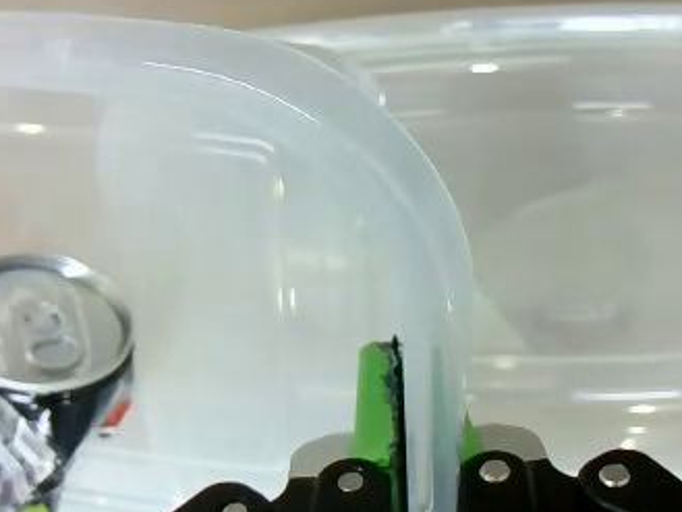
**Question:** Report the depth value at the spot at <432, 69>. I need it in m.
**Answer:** 0.297m, roughly.

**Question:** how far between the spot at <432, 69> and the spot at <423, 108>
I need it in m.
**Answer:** Somewhere around 0.017m.

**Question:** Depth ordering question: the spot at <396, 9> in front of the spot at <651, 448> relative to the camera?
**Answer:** Yes

